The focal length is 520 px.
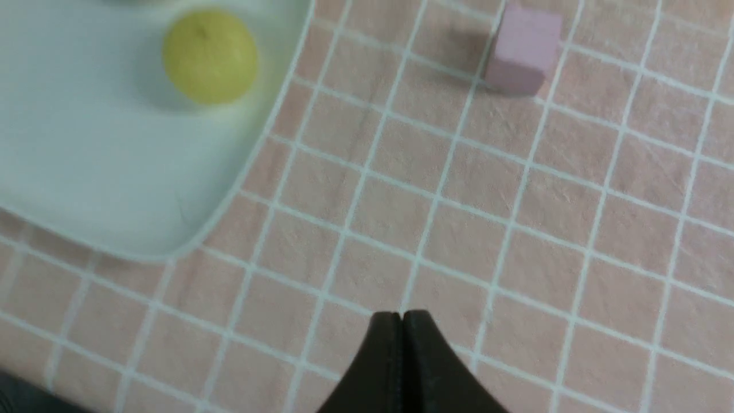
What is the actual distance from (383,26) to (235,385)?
9.79 inches

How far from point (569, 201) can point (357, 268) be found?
0.140m

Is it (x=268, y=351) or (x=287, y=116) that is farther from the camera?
(x=287, y=116)

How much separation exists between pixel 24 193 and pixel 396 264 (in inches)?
9.55

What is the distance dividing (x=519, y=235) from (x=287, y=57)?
0.607ft

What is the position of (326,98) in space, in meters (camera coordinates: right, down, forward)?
(-0.034, -0.078, 0.345)

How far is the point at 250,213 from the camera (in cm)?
33.5

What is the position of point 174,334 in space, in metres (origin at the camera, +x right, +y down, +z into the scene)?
(-0.126, 0.073, 0.324)

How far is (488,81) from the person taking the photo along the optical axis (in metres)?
0.339

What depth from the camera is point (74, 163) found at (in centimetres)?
33.9

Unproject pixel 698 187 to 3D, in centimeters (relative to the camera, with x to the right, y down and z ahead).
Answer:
(20.1, -1.8, 32.7)

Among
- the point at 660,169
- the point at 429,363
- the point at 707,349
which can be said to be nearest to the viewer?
the point at 429,363

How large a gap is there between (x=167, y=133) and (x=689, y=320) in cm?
34.4

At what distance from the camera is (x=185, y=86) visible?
0.314 meters

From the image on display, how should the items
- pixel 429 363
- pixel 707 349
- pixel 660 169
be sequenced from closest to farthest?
pixel 429 363, pixel 707 349, pixel 660 169

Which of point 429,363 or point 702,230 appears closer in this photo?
point 429,363

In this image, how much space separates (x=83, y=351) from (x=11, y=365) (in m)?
0.047

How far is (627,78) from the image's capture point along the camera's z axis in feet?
1.113

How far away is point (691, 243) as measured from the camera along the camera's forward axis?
320 millimetres

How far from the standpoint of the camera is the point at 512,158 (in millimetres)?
335

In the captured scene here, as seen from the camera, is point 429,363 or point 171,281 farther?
point 171,281

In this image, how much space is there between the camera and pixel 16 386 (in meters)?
0.323

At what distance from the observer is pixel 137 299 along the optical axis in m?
0.330
